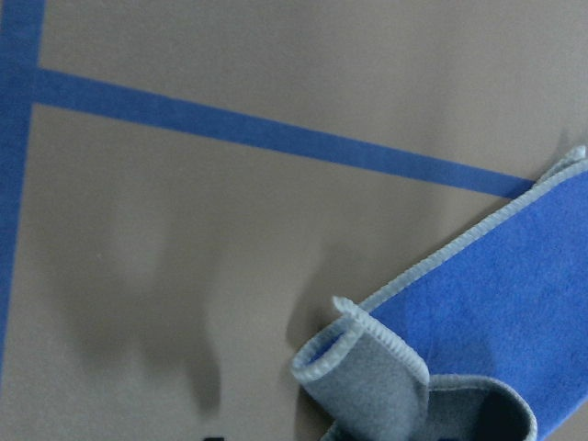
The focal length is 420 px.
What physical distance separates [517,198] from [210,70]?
5.82 inches

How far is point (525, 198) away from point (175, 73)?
0.162 m

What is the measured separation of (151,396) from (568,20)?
0.234 metres

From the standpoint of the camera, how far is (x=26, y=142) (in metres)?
0.125

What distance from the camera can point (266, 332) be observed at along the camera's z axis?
0.166 m

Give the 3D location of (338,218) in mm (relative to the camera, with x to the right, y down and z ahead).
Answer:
(17, 0, 167)

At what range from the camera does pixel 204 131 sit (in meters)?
0.142

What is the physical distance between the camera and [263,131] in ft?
0.487

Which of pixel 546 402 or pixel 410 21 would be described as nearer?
pixel 410 21

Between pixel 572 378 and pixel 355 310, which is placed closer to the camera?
pixel 355 310

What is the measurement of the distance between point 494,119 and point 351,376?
124mm

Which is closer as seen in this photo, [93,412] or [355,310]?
[93,412]

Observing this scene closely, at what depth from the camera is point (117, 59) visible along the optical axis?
129mm

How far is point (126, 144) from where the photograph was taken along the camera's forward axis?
0.134 m

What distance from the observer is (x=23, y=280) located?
13.2 centimetres

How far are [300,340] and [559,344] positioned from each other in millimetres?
147

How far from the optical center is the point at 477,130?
7.14 inches

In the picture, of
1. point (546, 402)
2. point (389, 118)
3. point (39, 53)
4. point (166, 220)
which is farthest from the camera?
point (546, 402)

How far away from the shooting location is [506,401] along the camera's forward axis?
198 mm

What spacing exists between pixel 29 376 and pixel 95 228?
0.175 feet

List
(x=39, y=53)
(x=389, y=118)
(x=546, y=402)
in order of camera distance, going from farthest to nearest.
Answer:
(x=546, y=402), (x=389, y=118), (x=39, y=53)

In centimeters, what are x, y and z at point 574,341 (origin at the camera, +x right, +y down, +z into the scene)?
(15.0, 6.6, 22.8)

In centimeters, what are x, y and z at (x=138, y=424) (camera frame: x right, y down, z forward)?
(-5.7, 7.5, 15.5)
